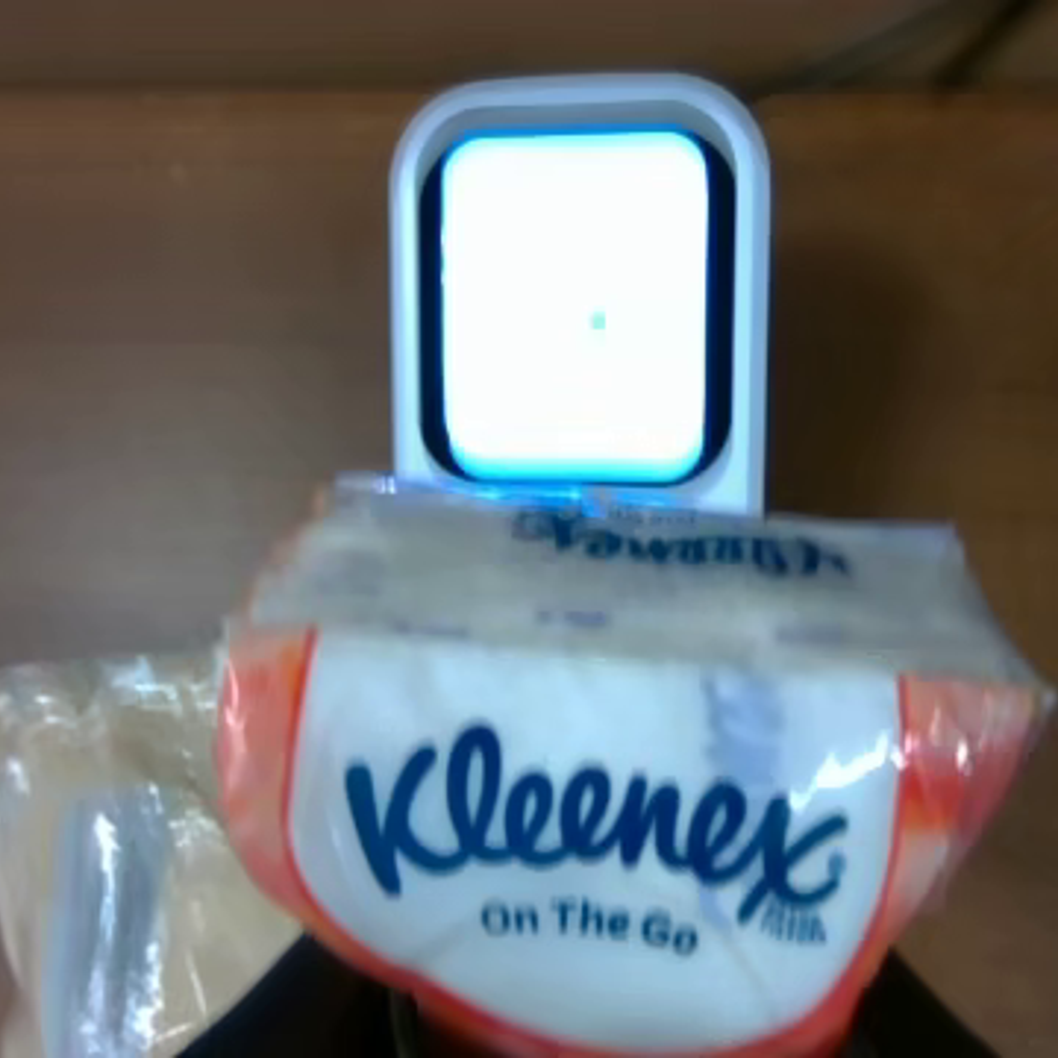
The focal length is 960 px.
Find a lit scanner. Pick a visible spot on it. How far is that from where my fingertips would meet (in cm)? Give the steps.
Where the fingertips would meet: pixel (594, 875), depth ≈ 9.5 cm
Lit scanner: pixel (595, 286), depth ≈ 22.1 cm
Forward = object depth − fingertip depth = 22.1 − 9.5 = 12.6 cm
Right of the fingertips ≈ 0.0 cm
Down from the fingertips ≈ -9.0 cm
Total distance = √(forward² + right² + down²) = √(12.6² + 0.0² + (-9.0)²) = 15.5 cm
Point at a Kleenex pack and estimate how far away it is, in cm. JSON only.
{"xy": [618, 809], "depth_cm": 5.5}
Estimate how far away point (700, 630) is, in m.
0.058
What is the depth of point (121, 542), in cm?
30.7
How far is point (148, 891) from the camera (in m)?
0.250
